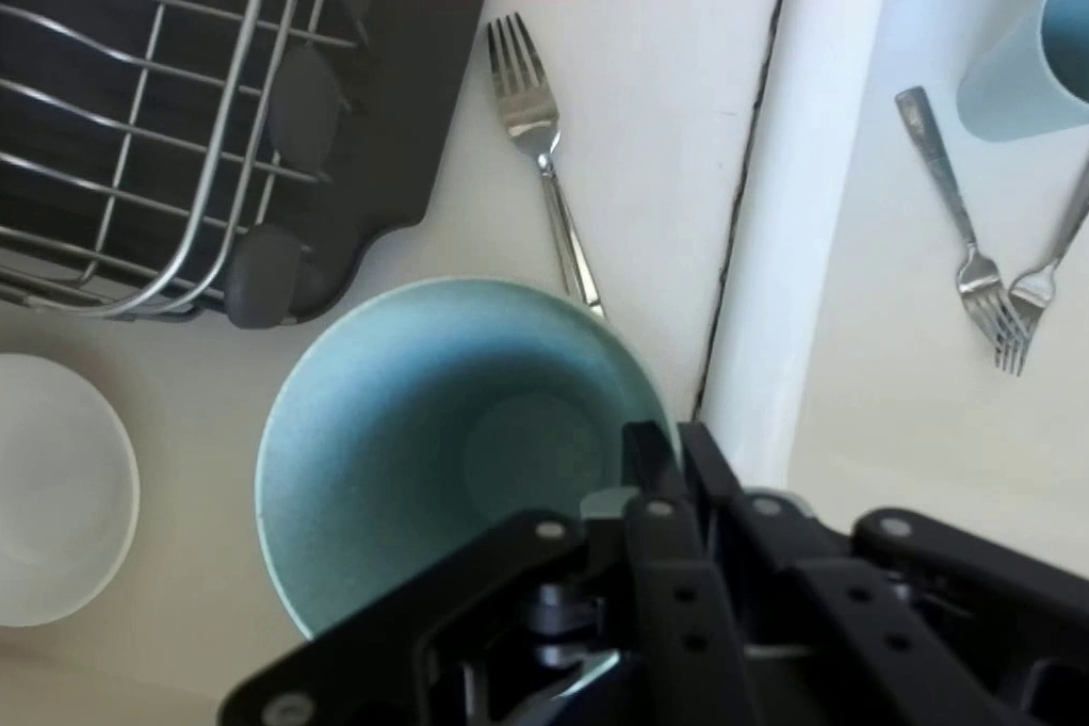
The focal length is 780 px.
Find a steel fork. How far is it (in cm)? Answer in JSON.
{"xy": [529, 110], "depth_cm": 37.1}
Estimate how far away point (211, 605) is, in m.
0.409
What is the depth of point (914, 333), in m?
0.531
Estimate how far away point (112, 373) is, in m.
0.413
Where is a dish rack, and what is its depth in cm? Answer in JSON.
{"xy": [65, 168], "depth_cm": 36.3}
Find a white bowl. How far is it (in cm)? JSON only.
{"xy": [13, 454], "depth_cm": 41.4}
